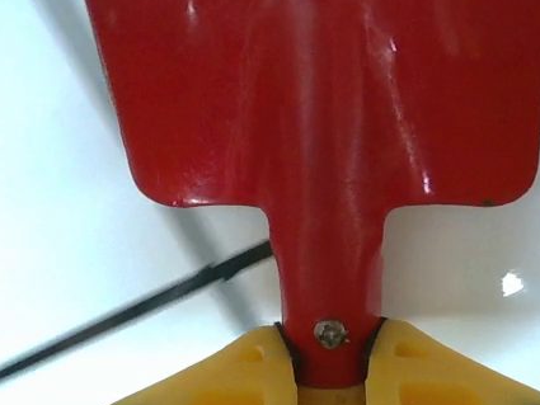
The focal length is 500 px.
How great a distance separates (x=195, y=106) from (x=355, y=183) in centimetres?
2.7

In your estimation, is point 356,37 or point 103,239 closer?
point 356,37

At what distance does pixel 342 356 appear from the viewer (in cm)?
8.3

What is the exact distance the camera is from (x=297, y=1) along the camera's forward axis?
68 millimetres

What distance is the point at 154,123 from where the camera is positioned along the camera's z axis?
0.081 m

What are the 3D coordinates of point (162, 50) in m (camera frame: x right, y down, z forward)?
(-0.016, -0.023, 0.076)

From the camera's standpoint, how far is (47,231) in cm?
11.5

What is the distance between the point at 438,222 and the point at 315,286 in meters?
0.032

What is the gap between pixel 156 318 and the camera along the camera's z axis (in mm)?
116

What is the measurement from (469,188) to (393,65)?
24mm

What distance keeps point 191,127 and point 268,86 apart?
0.015 m

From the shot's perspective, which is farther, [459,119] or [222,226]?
[222,226]

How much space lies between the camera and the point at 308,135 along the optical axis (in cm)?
7.4

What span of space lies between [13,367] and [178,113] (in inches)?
3.39

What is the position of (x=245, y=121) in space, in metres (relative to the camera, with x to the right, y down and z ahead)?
(-0.004, -0.012, 0.077)

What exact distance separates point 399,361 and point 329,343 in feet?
0.040

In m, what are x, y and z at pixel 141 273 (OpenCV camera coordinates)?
(-0.028, 0.015, 0.114)

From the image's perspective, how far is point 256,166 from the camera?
0.079 metres

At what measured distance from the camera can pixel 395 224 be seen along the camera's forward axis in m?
0.099

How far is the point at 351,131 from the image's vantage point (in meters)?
0.073
